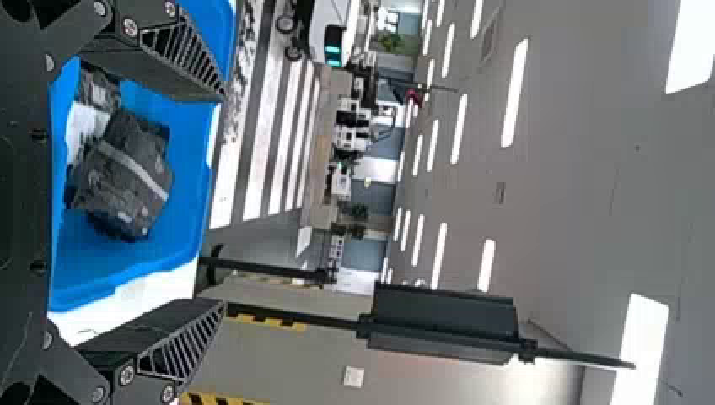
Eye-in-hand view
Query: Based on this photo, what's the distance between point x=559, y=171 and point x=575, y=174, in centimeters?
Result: roughly 27.0 cm
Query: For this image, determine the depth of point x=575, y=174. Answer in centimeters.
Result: roughly 296.1 cm
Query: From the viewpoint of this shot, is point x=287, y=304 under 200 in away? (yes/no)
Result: yes
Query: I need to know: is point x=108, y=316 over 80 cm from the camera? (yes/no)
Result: no
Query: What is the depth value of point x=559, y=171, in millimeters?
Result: roughly 3227 mm
